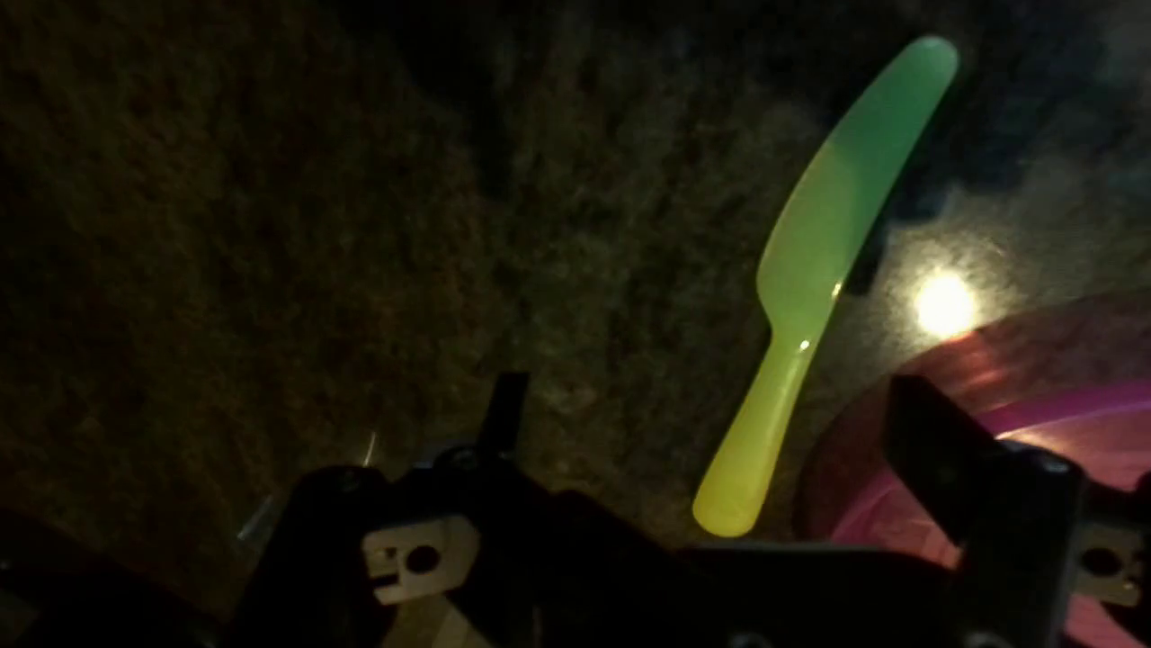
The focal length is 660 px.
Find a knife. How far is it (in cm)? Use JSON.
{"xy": [808, 271], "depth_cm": 17.8}
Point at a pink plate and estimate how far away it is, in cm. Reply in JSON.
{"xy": [1078, 406], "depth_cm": 17.6}
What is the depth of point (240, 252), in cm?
23.0
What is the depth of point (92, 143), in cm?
22.0
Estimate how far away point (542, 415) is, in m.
0.24
